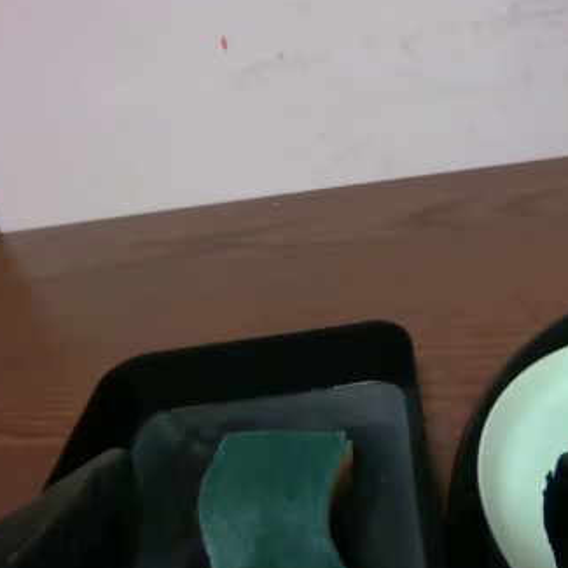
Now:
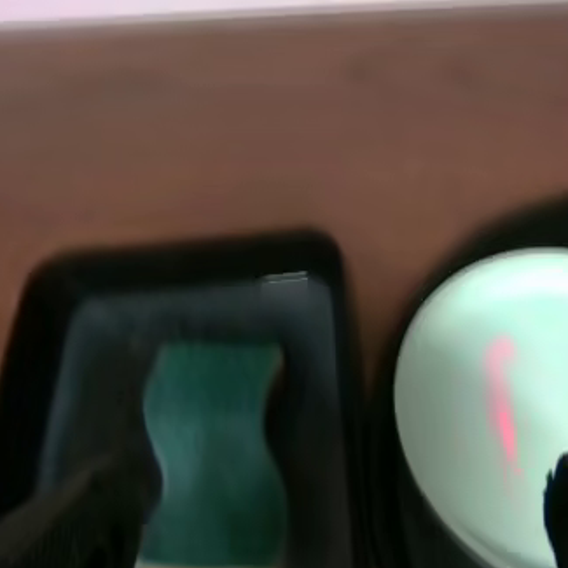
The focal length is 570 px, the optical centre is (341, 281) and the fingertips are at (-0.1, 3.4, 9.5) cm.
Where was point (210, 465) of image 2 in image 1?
[266, 556]
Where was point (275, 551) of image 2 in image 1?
out of view
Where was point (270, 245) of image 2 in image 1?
[336, 335]
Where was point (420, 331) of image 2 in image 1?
[501, 417]
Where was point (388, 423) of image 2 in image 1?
[473, 509]
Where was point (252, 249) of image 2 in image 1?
[318, 337]
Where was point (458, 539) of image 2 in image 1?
out of view
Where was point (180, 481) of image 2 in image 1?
out of view
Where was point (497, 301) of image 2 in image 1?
out of view
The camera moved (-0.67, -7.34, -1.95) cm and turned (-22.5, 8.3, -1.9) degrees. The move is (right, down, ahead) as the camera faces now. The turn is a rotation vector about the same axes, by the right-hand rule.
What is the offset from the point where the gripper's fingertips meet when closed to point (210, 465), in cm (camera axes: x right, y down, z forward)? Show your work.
Match in image 1: (266, 556)
Lens distortion: small
With the camera's turn undone = (266, 556) rotated by (22.5, -8.3, 1.9) degrees = (186, 313)
Parallax in y = 313 - 465 = -152 px
Pixels from centre = 313 - 281 = 32 px
Depth = (focal length × move down - pixels from centre × move ahead) / parallax = (570 × (-7.34) - 32 × (-1.95)) / (-152) = (-4183.8 - (-62.4)) / (-152) = -4121.4 / (-152) = 27.1 cm
Right of the camera = (x - centre x) × depth / focal length = (210 - 341) × 27.1 / 570 = -6.2 cm
Down from the camera = (y - centre y) × depth / focal length = (465 - 281) × 27.1 / 570 = 8.7 cm
Offset = (right, down, depth) - fingertips = (-6.2, 8.7, 27.1) - (-0.1, 3.4, 9.5) = (-6.1, 5.3, 17.6) cm
Would closing now pinch that exact spot? no
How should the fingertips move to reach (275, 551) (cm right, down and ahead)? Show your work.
Match in image 1: out of view, so can't triangulate
Depth ≈ 24.8 cm
Right of the camera ≈ -2.9 cm
Down from the camera ≈ 11.9 cm
Offset = (right, down, depth) - fingertips = (-2.9, 11.9, 24.8) - (-0.1, 3.4, 9.5) = (-2.8, 8.5, 15.3) cm
Would closing now pinch that exact spot? no
